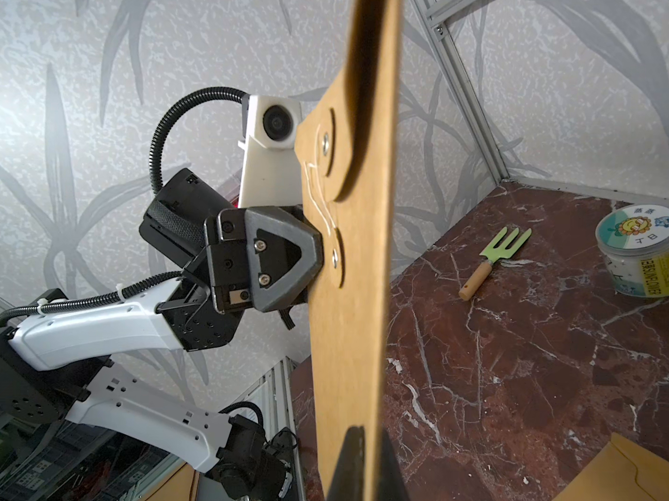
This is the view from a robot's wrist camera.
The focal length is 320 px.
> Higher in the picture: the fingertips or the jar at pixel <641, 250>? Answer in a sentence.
The jar at pixel <641, 250> is higher in the picture.
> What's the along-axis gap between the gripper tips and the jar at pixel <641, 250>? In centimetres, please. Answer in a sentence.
Along where the gripper points, the separation between its tips and the jar at pixel <641, 250> is 27.9 cm.
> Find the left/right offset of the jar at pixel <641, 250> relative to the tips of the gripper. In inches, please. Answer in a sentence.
To line the gripper up with the jar at pixel <641, 250>, it needs to move 12.8 in to the right.
